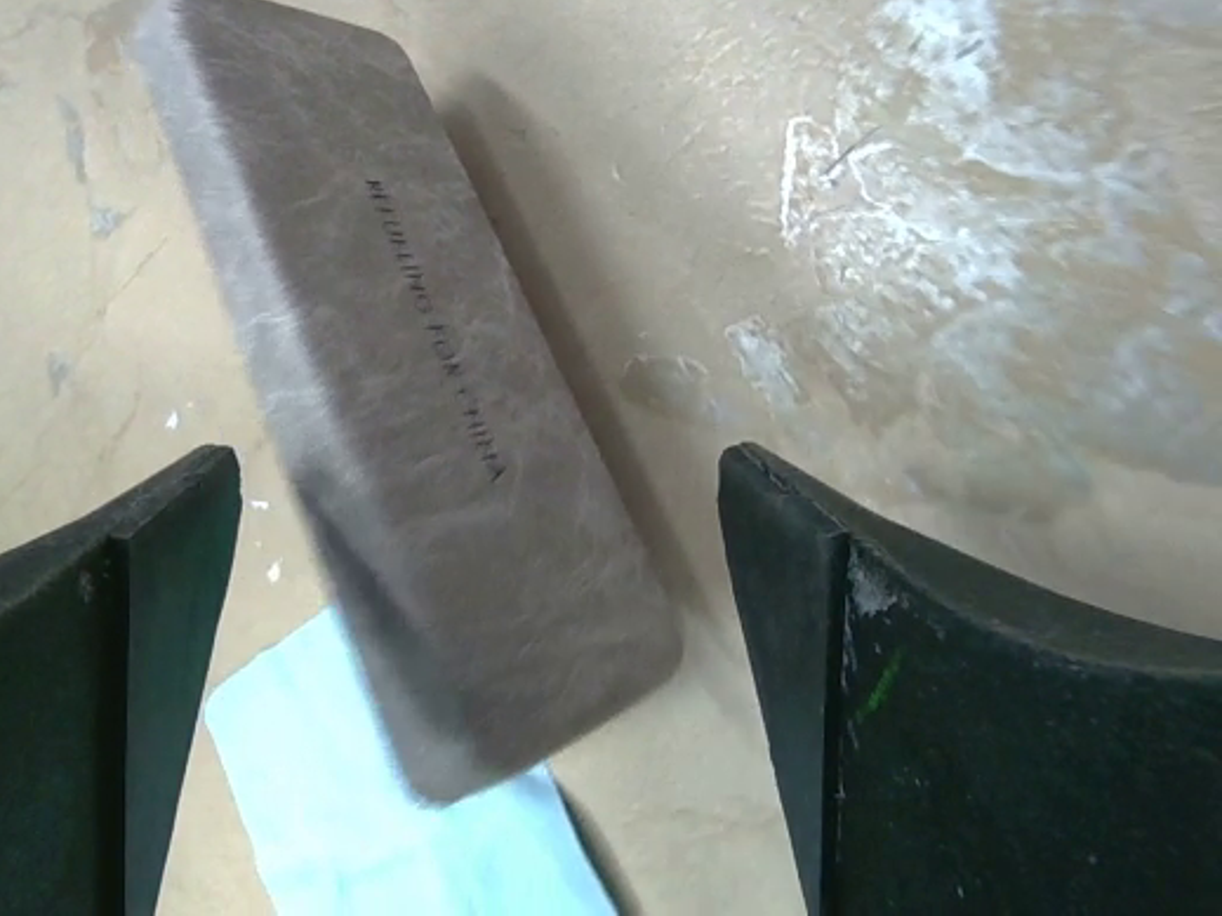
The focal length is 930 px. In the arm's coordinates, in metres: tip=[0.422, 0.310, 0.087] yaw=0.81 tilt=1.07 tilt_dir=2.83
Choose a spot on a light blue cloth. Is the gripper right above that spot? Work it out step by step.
Light blue cloth: pixel (344, 844)
Spot straight below the gripper: (676, 438)
Error right in the picture ≈ -0.113 m
Error up in the picture ≈ -0.126 m
Picture right, in the arm's axes = (cos(yaw), sin(yaw)) = (cos(0.81), sin(0.81)) = (0.689, 0.724)
Picture up, in the arm's axes = (-sin(yaw), cos(yaw)) = (-0.724, 0.689)
Move = error right × picture right + error up × picture up = -0.113 × (0.689, 0.724) + (-0.126) × (-0.724, 0.689) = (0.013, -0.169) m
Target = tip + move = (0.422, 0.310) + (0.013, -0.169) = (0.435, 0.141) m
Distance to move = √(0.013² + (-0.169)²) = 0.169 m
Lined up (within 0.02 m)? 0.169 ≥ 0.02, so no
